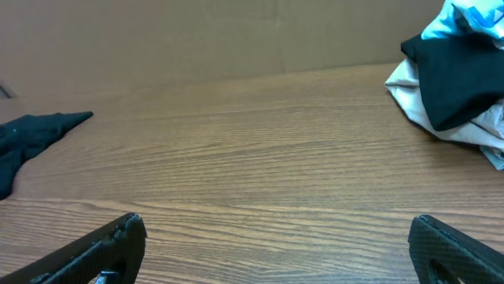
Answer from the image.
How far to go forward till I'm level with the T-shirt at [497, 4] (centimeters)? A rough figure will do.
About 24 centimeters.
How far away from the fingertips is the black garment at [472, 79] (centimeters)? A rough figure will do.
Estimated at 29 centimeters.
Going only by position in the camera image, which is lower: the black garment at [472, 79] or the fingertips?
In the camera image, the fingertips appear lower than the black garment at [472, 79].
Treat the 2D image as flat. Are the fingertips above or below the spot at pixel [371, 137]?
The fingertips appear below the spot at pixel [371, 137] in the 2D image.
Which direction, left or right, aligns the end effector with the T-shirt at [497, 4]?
Right, no doubt.
